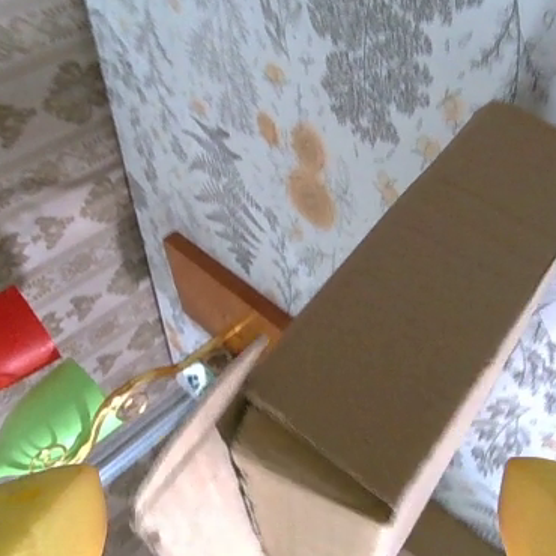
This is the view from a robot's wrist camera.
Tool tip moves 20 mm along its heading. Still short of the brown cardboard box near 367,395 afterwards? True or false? True.
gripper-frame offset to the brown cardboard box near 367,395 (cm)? Right by 1.8 cm; down by 2.4 cm; forward by 5.5 cm.
